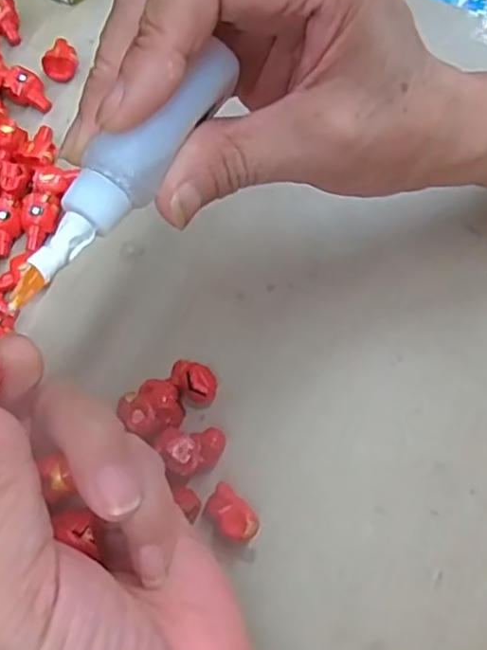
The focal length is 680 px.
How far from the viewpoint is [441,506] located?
0.877ft

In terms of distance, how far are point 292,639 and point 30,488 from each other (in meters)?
0.12

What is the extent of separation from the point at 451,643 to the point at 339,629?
3.9cm

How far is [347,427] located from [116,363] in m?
0.10

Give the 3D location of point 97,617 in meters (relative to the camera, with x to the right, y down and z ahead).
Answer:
(-0.035, 0.070, 0.165)

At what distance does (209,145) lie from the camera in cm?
18.7

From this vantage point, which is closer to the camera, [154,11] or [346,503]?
[154,11]

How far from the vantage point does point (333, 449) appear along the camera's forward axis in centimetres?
27.3

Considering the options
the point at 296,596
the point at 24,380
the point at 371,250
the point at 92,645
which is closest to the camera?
the point at 92,645

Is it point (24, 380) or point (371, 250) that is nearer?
point (24, 380)

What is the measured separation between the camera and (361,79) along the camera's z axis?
0.18 meters

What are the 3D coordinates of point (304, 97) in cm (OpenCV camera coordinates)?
(1.7, -6.3, 18.4)

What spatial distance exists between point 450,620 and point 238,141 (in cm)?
18.5

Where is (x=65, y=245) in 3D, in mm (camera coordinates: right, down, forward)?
(-47, -21, 177)

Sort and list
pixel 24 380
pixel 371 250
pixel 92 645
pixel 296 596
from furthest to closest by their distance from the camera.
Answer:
pixel 371 250
pixel 296 596
pixel 24 380
pixel 92 645

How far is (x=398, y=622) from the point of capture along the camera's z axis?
0.823 feet

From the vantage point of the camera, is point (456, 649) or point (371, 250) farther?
point (371, 250)

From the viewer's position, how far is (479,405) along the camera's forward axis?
0.924ft

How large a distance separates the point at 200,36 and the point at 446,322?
175 mm

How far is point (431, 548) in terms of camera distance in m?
0.26

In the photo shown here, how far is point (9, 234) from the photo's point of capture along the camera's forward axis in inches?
11.52

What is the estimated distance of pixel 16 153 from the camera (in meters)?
0.30
